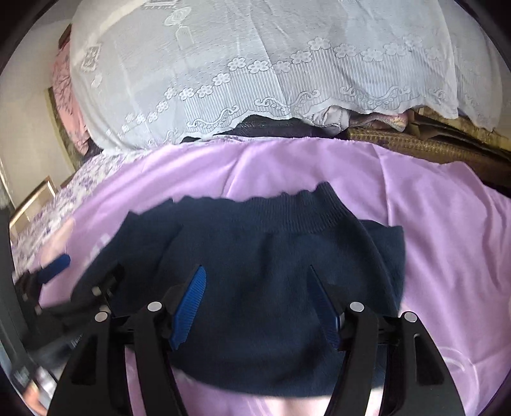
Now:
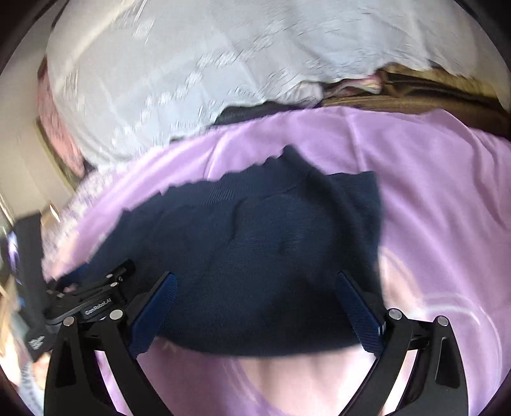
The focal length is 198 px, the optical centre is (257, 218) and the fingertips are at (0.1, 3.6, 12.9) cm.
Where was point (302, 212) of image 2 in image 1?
[332, 258]
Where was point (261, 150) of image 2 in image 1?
[287, 176]
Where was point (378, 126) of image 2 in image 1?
[408, 175]
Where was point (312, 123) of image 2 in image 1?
[344, 157]
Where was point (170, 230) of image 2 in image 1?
[184, 248]
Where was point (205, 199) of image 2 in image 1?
[227, 222]
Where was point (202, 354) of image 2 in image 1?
[222, 390]
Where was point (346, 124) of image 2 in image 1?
[378, 167]
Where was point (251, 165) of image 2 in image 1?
[280, 193]
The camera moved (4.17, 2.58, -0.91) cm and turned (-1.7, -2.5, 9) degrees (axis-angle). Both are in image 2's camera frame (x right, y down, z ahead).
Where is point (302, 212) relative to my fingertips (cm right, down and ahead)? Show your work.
Match in image 1: (332, 258)
Lens distortion: too large to triangulate
Depth by eye ≈ 18.0 cm
Right of the camera = (x − centre x) × depth ÷ focal length = (302 − 257) × 18.0 ÷ 198 = 4.1 cm
Down from the camera = (y − centre y) × depth ÷ focal length = (212 − 218) × 18.0 ÷ 198 = -0.5 cm
Offset = (right, down, depth) − fingertips = (4.1, -0.5, 18.0) − (0.1, 3.6, 12.9) = (4.0, -4.1, 5.1) cm
Between the fingers? no
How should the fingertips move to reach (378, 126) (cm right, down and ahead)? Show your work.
Match in image 1: (408, 175)
Lens distortion: too large to triangulate
Depth by eye ≈ 20.8 cm
Right of the camera ≈ 16.4 cm
Down from the camera ≈ -12.5 cm
Offset = (right, down, depth) − fingertips = (16.4, -12.5, 20.8) − (0.1, 3.6, 12.9) = (16.3, -16.1, 7.9) cm
Between the fingers? no
